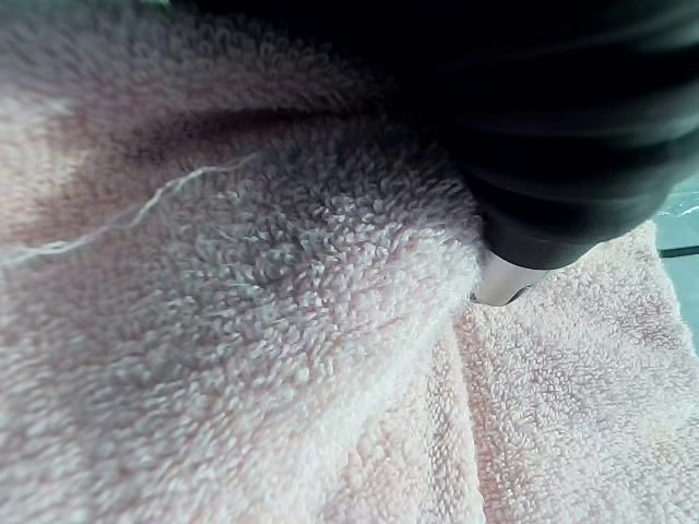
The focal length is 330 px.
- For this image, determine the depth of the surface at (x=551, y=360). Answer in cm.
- 10.5 centimetres
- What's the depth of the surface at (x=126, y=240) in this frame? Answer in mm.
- 86 millimetres
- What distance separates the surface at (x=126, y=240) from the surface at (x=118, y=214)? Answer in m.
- 0.008 metres
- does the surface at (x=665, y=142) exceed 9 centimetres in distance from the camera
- no
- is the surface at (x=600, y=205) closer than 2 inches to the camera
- no
